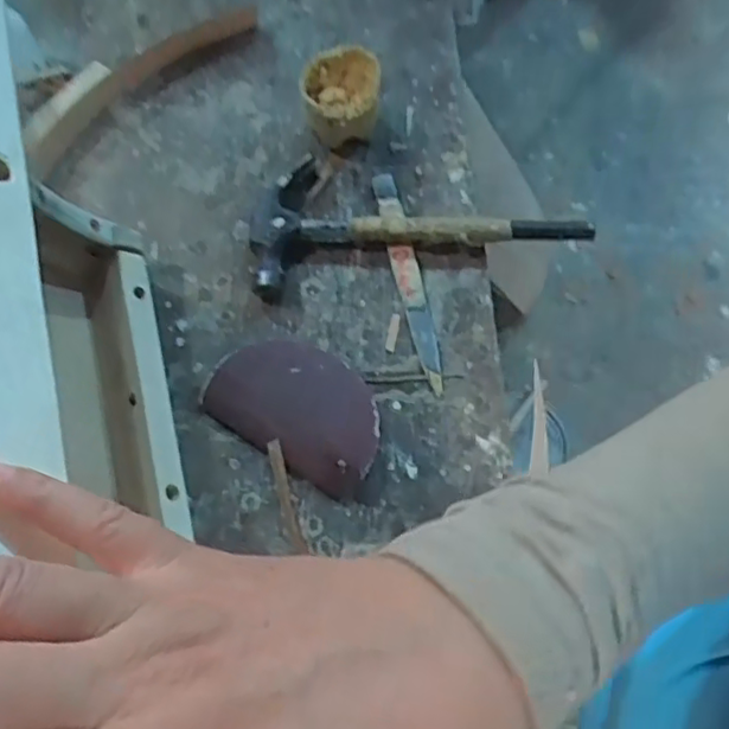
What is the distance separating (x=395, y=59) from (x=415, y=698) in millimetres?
533

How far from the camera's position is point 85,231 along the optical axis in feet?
1.491

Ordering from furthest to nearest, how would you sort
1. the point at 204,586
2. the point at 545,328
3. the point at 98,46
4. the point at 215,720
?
the point at 545,328 > the point at 98,46 > the point at 204,586 > the point at 215,720

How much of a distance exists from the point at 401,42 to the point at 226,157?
17.5 centimetres

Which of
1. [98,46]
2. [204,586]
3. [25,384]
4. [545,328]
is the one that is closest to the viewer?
[204,586]

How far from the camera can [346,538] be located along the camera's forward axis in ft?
1.553

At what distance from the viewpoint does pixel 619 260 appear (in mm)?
1503

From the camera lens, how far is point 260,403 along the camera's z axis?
48.6 centimetres

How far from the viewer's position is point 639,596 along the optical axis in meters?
0.194

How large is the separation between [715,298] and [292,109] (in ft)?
3.982

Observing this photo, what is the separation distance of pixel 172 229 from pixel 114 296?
0.086m

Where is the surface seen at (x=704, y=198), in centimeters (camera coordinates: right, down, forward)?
(73.1, -35.7, 158.3)

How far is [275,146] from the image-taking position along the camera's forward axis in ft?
1.846

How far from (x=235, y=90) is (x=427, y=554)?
488mm

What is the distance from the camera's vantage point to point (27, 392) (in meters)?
0.201

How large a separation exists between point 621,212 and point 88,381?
4.512 ft

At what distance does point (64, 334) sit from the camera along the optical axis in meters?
0.469

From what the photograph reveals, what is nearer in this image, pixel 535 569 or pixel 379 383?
pixel 535 569

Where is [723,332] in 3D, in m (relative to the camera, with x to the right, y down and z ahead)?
(0.719, -0.064, 1.479)

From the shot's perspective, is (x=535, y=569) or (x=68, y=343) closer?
(x=535, y=569)

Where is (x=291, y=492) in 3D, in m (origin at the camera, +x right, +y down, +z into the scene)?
(-0.048, 0.084, 0.479)

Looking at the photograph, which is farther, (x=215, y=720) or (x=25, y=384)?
(x=25, y=384)

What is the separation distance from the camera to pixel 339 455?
47.4cm
